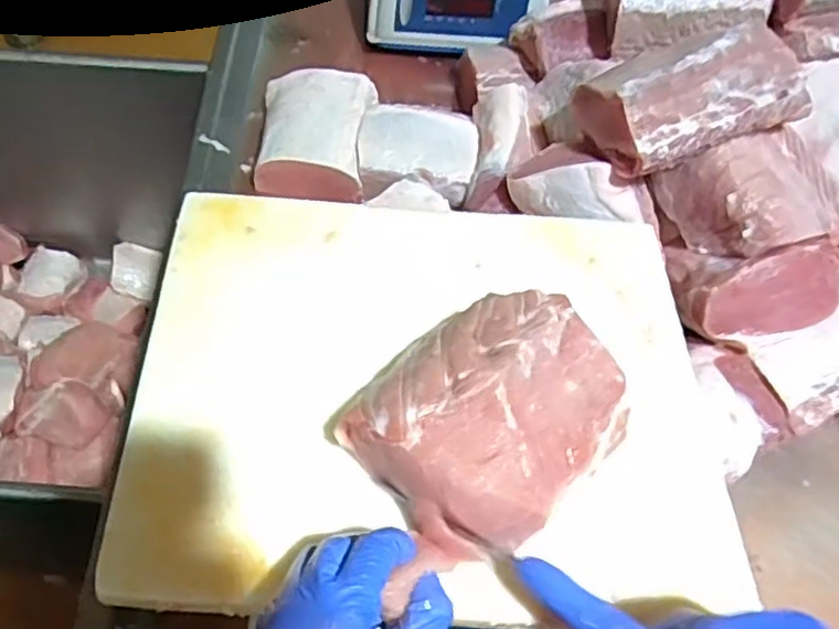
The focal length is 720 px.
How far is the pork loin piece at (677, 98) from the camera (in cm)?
65.7
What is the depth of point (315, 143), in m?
0.797
